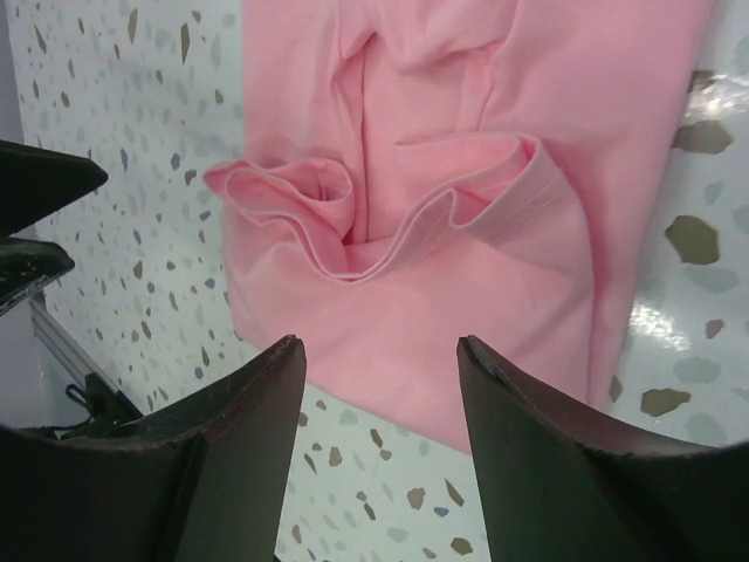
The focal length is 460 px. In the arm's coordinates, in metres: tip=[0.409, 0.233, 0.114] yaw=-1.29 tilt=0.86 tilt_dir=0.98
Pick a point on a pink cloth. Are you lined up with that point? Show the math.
Pink cloth: pixel (346, 190)
Going straight down, the gripper lands at: (498, 286)
Gap right in the image: about -0.089 m
Gap up in the image: about 0.042 m
Image right, in the arm's axes = (cos(yaw), sin(yaw)) = (cos(-1.29), sin(-1.29)) = (0.277, -0.961)
Image up, in the arm's axes = (-sin(yaw), cos(yaw)) = (0.961, 0.277)
Move = gap right * image right + gap up * image up = -0.089 * (0.277, -0.961) + 0.042 * (0.961, 0.277) = (0.016, 0.097) m
Goal = tip + move = (0.409, 0.233) + (0.016, 0.097) = (0.425, 0.330) m
Distance to move = sqrt(0.016^2 + 0.097^2) = 0.098 m
Lined up (within 0.02 m)? 0.098 >= 0.02, so no
